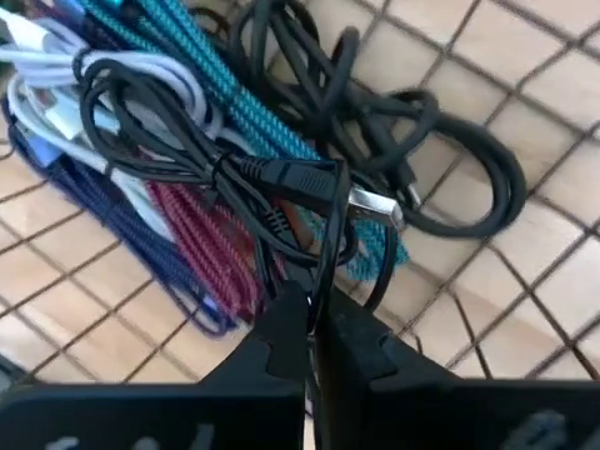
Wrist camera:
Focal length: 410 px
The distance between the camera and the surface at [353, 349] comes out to 7.1 centimeters.
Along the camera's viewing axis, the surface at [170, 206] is 16.2 centimeters out.
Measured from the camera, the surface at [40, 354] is 27.8 centimeters away.
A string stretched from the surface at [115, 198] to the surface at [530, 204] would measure 17.7 centimeters.
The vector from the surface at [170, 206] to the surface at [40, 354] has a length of 20.5 centimeters.
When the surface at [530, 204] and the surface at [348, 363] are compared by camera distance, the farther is the surface at [530, 204].
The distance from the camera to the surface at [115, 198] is 18.6 centimeters.
